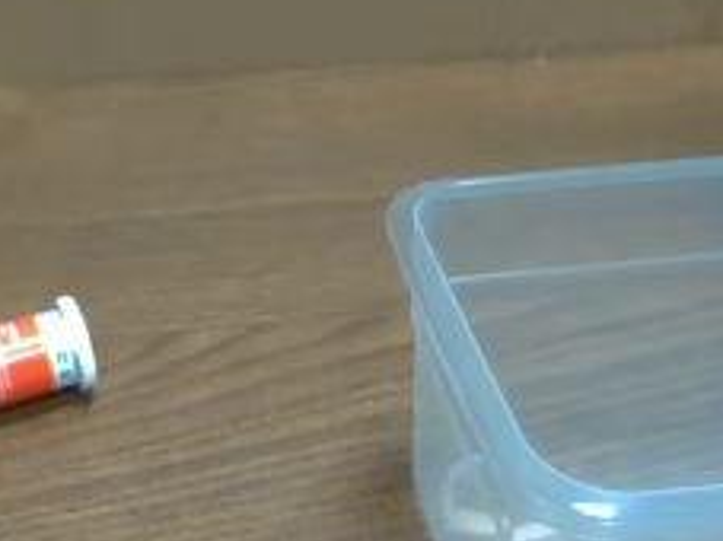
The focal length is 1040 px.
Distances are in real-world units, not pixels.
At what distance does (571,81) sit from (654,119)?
60mm

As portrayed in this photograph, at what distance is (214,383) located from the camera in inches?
14.96

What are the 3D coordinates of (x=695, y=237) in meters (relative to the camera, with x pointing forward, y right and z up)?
(0.335, 0.104, 0.011)

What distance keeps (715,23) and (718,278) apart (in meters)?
0.374

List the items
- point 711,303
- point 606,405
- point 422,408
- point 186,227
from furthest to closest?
1. point 186,227
2. point 606,405
3. point 711,303
4. point 422,408

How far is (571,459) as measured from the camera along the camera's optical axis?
35.6cm

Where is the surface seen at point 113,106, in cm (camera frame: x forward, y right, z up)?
(56.9, -14.1, 9.3)

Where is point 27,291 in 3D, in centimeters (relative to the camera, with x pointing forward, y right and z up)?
(42.3, -13.9, -0.8)

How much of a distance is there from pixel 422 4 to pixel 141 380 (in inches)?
13.03

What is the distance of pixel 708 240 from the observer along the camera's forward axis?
1.107ft

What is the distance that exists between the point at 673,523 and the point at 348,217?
11.28 inches

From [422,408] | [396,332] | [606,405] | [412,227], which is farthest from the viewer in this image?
[396,332]

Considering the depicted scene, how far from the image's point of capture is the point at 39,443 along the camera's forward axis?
1.144 feet

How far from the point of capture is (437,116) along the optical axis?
57.3 centimetres

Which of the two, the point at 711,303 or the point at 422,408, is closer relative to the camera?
the point at 422,408

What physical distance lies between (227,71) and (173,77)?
0.033 m

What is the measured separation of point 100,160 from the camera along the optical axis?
0.518 meters

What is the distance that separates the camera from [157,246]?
45.4 cm

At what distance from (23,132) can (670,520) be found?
0.430 meters

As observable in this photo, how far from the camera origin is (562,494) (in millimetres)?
209

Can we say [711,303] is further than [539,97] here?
No

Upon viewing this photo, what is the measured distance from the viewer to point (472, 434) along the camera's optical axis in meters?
0.227

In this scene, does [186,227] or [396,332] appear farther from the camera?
[186,227]
